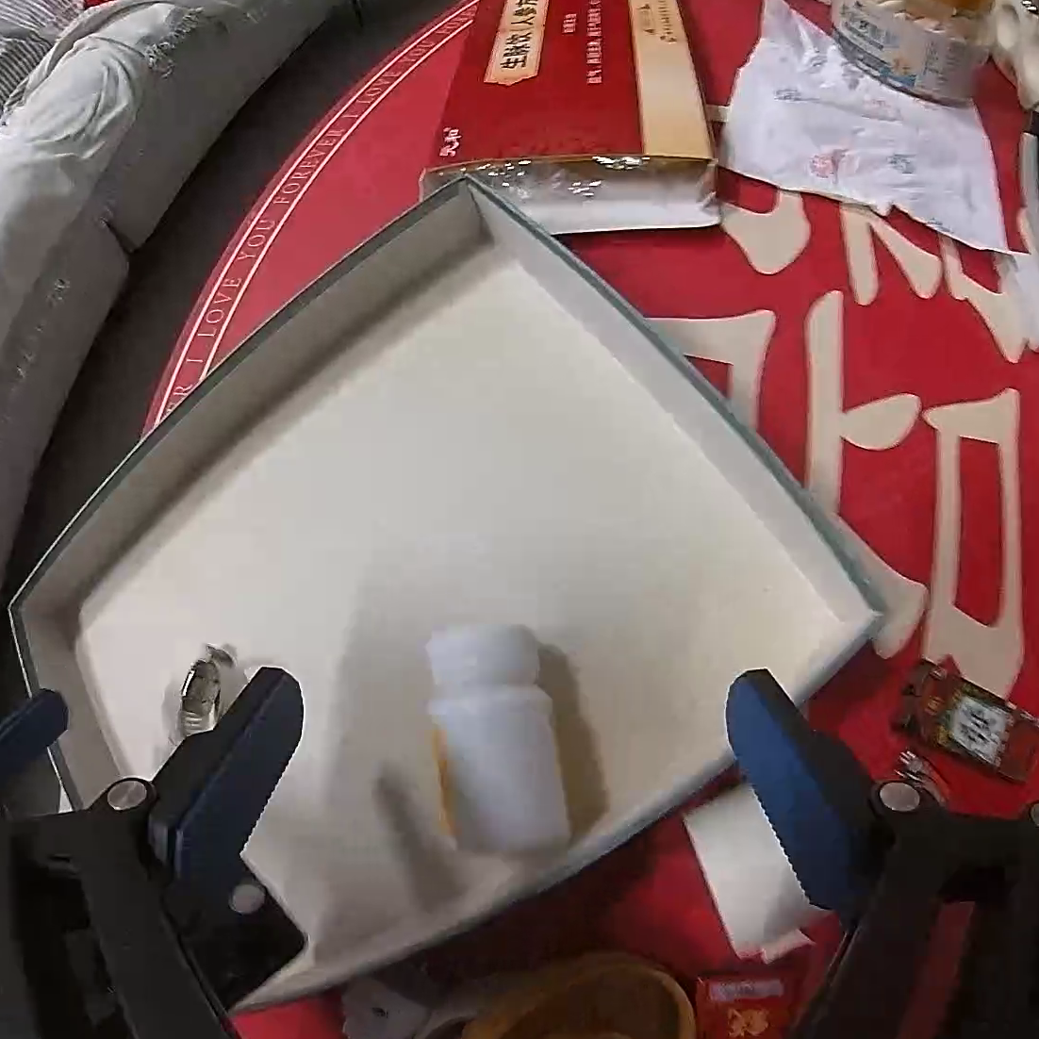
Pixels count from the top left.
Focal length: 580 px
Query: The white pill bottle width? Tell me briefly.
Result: About 32 millimeters.
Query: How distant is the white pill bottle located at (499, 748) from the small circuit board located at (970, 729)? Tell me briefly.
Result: About 154 millimeters apart.
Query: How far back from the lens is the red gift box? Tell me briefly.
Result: Around 225 millimeters.
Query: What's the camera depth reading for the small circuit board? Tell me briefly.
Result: 137 millimeters.
